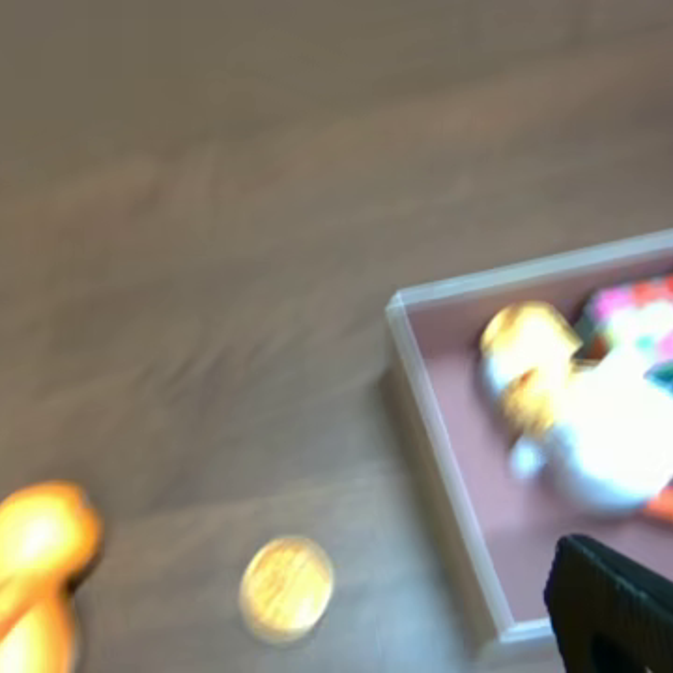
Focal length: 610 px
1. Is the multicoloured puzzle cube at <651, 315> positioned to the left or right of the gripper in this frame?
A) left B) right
B) right
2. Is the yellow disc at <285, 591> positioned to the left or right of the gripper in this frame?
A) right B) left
A) right
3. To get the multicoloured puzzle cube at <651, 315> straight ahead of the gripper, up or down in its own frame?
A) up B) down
B) down
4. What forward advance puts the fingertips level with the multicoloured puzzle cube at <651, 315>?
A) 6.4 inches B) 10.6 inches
B) 10.6 inches
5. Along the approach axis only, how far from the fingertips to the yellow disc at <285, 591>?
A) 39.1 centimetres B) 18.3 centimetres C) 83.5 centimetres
B) 18.3 centimetres
